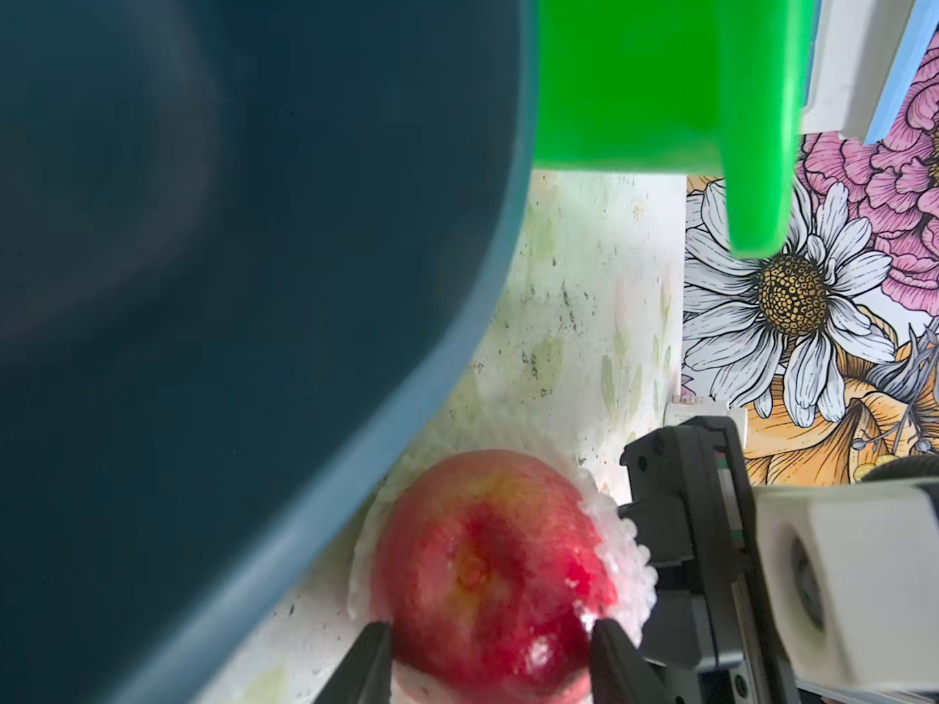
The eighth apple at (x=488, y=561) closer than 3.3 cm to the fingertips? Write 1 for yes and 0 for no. 1
